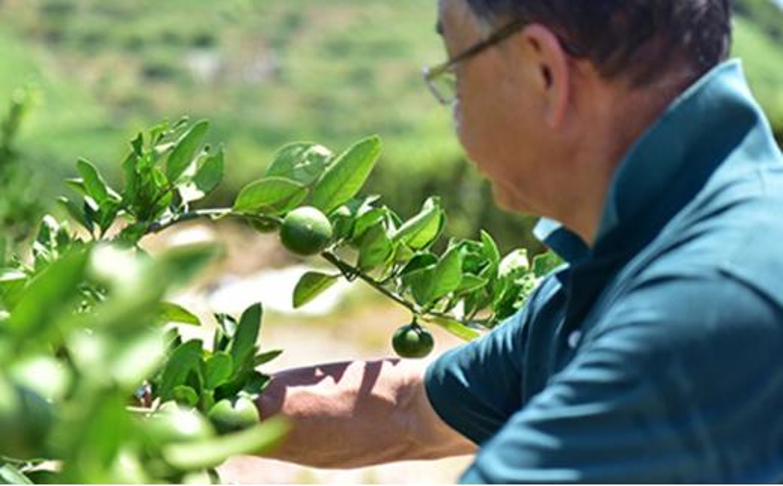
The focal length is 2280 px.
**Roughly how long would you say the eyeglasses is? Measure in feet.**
approx. 0.4 ft

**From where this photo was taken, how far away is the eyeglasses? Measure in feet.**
approx. 6.9 ft

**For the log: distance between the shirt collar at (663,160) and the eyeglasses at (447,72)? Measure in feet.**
approx. 0.9 ft

